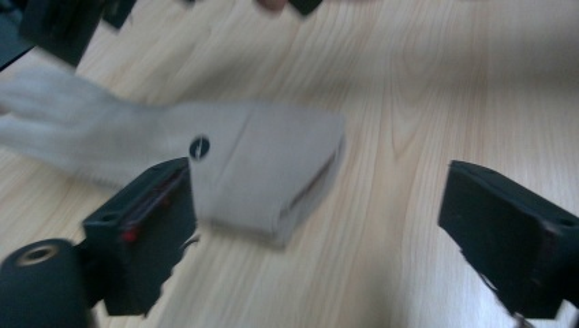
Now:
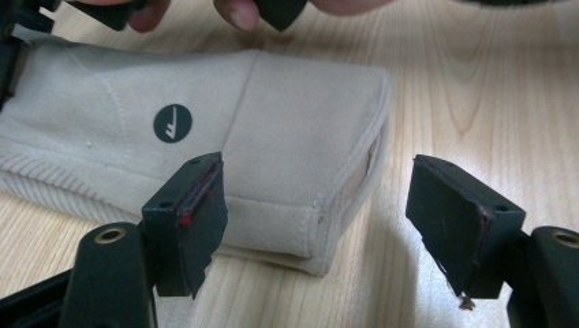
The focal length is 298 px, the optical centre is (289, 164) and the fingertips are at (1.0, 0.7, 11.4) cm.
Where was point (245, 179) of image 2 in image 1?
[238, 185]
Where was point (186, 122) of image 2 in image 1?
[207, 146]
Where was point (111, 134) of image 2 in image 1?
[161, 153]
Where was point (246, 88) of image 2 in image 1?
[247, 124]
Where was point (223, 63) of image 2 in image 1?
[234, 106]
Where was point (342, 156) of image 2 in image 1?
[303, 171]
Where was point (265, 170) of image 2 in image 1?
[252, 179]
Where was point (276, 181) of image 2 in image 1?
[258, 187]
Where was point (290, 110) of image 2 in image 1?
[275, 137]
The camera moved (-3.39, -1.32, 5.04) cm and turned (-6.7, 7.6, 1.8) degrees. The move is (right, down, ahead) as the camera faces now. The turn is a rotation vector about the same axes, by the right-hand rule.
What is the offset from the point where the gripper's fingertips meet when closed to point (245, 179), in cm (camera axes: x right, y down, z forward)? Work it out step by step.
Same point in image 1: (238, 185)
Lens distortion: small
Without the rotation = (238, 185) rotated by (6.7, -7.6, -1.8) degrees = (196, 152)
Disparity in x = 196 − 245 = -49 px
Pixels from centre = 196 − 289 = -93 px
Depth = (focal length × move right − pixels from centre × move ahead) ÷ disparity = (298 × (-3.39) − (-93) × 5.04) ÷ (-49) = (-1010.22 − (-468.72)) ÷ (-49) = -541.5 ÷ (-49) = 11.1 cm
Right of the camera = (x − centre x) × depth ÷ focal length = (245 − 289) × 11.1 ÷ 298 = -1.6 cm
Down from the camera = (y − centre y) × depth ÷ focal length = (179 − 164) × 11.1 ÷ 298 = 0.6 cm
From the fingertips = (right, down, depth) − fingertips = (-1.6, 0.6, 11.1) − (1.0, 0.7, 11.4) = (-2.6, -0.1, -0.3) cm
Is that point where the fingertips would close? maybe
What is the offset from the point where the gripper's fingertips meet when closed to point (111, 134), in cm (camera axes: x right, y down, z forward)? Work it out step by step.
Same point in image 1: (161, 153)
Lens distortion: small, but the point shifts too little to triangulate reliably
Estimated depth ≈ 12.4 cm
Right of the camera = (x − centre x) × depth ÷ focal length = (111 − 289) × 12.4 ÷ 298 = -7.4 cm
Down from the camera = (y − centre y) × depth ÷ focal length = (134 − 164) × 12.4 ÷ 298 = -1.2 cm
From the fingertips = (right, down, depth) − fingertips = (-7.4, -1.2, 12.4) − (1.0, 0.7, 11.4) = (-8.4, -1.9, 1.0) cm
Is that point where the fingertips would close? no
